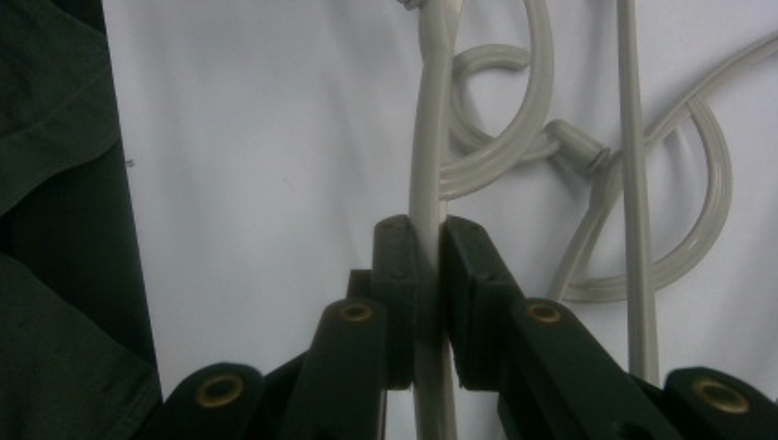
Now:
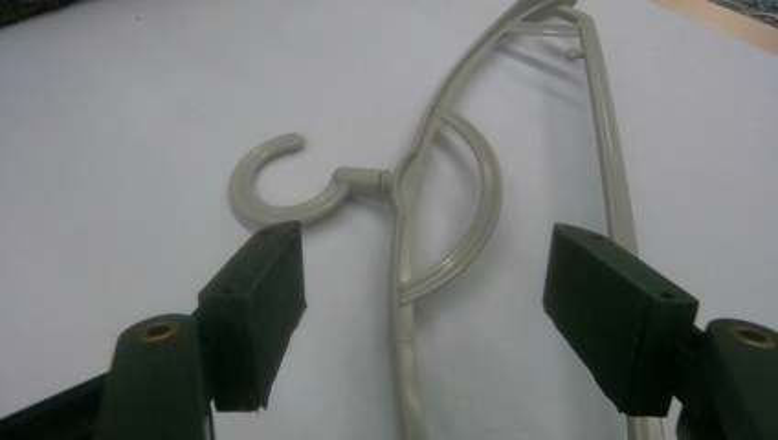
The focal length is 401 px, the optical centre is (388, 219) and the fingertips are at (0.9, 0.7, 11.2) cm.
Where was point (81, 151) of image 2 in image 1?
out of view
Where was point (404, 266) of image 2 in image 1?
[580, 266]
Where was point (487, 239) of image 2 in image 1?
[675, 279]
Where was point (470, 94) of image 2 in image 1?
[741, 85]
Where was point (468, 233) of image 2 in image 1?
[652, 266]
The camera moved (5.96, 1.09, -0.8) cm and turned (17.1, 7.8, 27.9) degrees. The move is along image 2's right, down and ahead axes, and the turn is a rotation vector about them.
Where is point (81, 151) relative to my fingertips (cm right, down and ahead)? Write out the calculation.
Match in image 1: out of view, so can't triangulate
Depth ≈ 21.7 cm
Right of the camera ≈ -16.8 cm
Down from the camera ≈ -3.8 cm
From the fingertips = (right, down, depth) - fingertips = (-16.8, -3.8, 21.7) - (0.9, 0.7, 11.2) = (-17.7, -4.5, 10.5) cm
Between the fingers? no
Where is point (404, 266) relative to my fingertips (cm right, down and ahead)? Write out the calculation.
Match in image 1: (580, 266)
Lens distortion: small
Corrected for the turn = (580, 266) rotated by (-17.1, -7.8, -27.9) degrees = (553, 299)
Disparity in x = 553 - 404 = 149 px
Pixels from centre = 553 - 388 = 165 px
Depth = (focal length × move right - pixels from centre × move ahead) / disparity = (401 × 5.96 - 165 × (-0.8)) / 149 = (2389.96 - (-132)) / 149 = 2521.96 / 149 = 16.9 cm
Right of the camera = (x - centre x) × depth / focal length = (404 - 388) × 16.9 / 401 = 0.7 cm
Down from the camera = (y - centre y) × depth / focal length = (266 - 219) × 16.9 / 401 = 2.0 cm
From the fingertips = (right, down, depth) - fingertips = (0.7, 2.0, 16.9) - (0.9, 0.7, 11.2) = (-0.2, 1.3, 5.7) cm
Between the fingers? no
